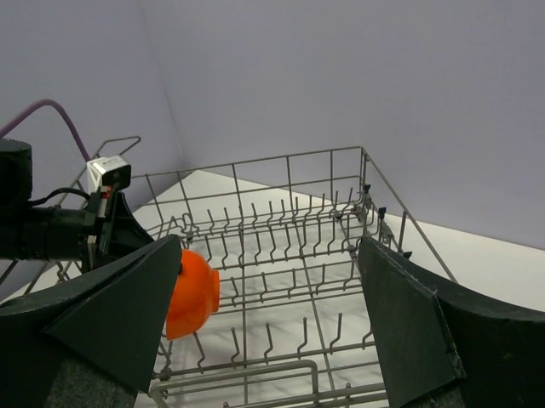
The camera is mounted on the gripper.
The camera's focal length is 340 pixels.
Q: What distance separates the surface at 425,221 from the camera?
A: That's 699 mm.
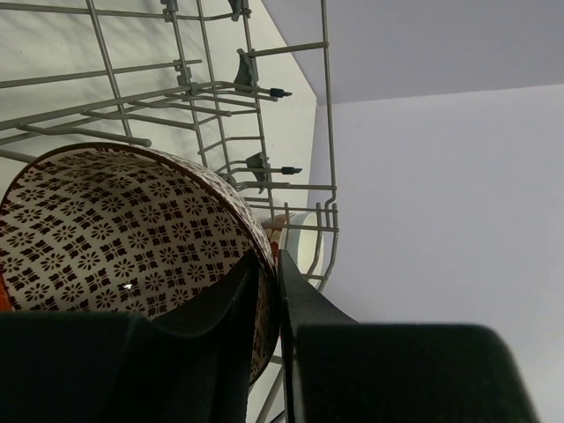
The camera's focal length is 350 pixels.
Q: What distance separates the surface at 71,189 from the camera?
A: That's 157 mm.
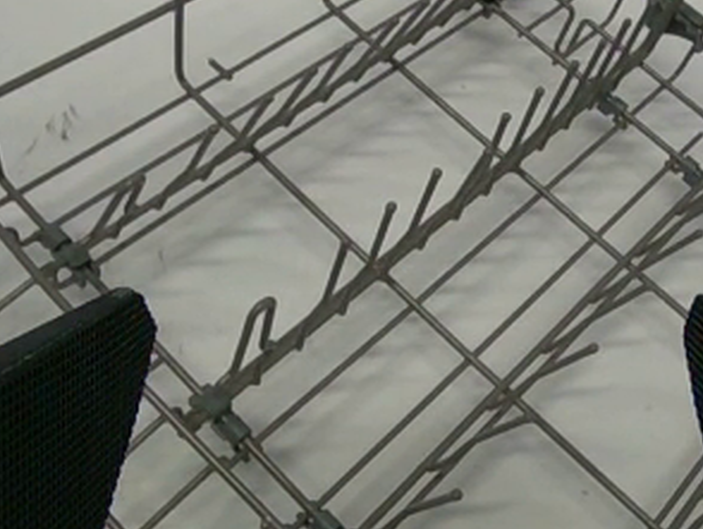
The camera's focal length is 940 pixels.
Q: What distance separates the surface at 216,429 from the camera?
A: That's 432 mm.
